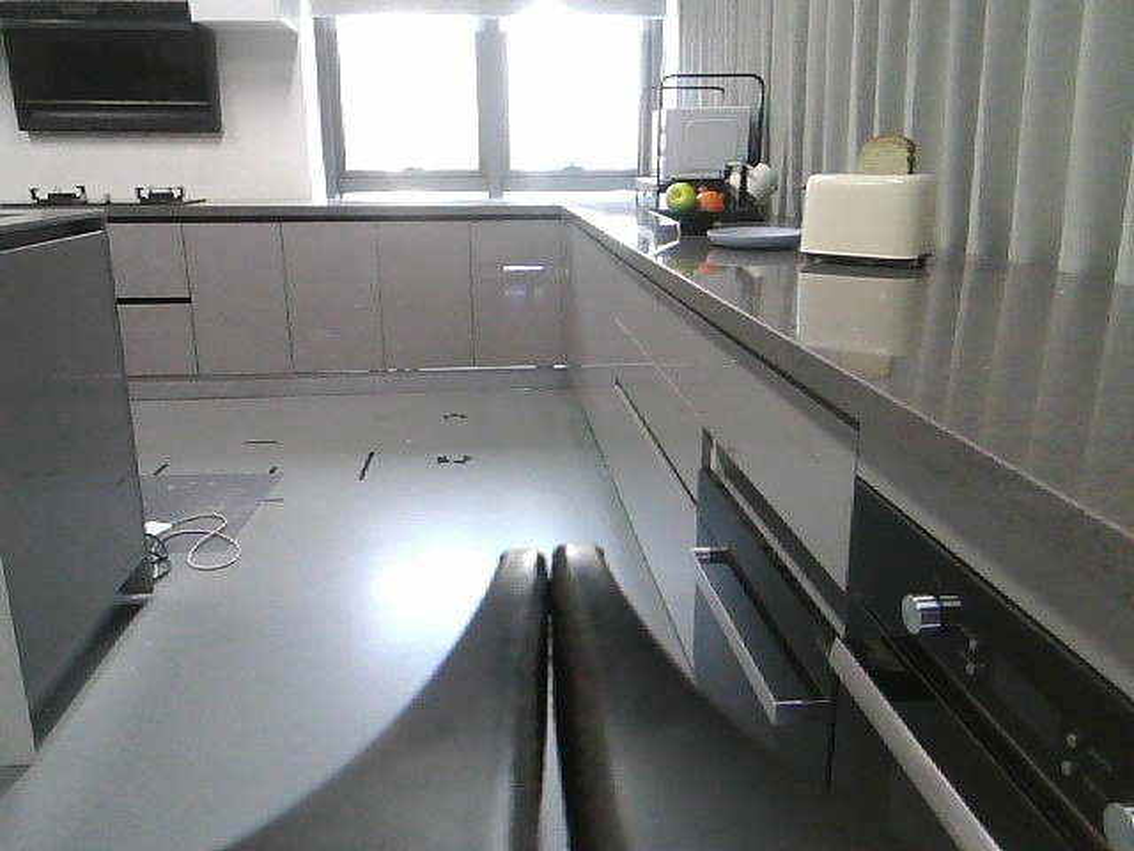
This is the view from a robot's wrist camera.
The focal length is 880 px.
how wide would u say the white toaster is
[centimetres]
15 cm
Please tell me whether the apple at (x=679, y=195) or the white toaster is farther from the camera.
the apple
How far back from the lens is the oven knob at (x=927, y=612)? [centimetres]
69 cm
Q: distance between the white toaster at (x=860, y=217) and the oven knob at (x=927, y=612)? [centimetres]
105 cm
